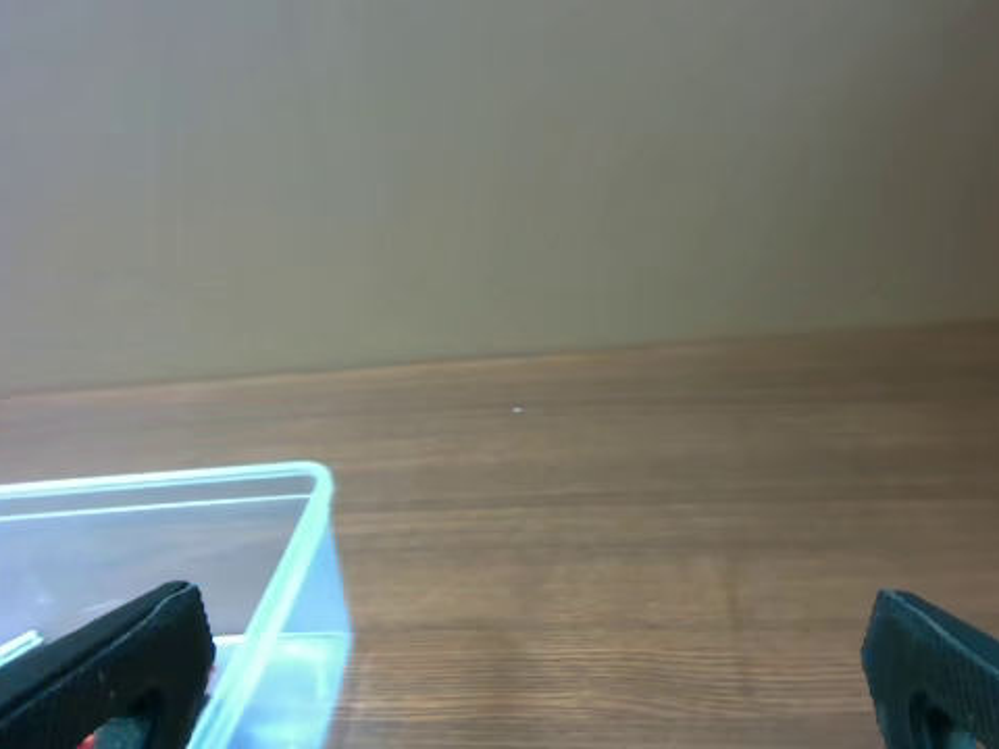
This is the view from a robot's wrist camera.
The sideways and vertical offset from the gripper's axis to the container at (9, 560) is 0.264 m left and 0.152 m down.
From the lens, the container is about 0.332 m away.
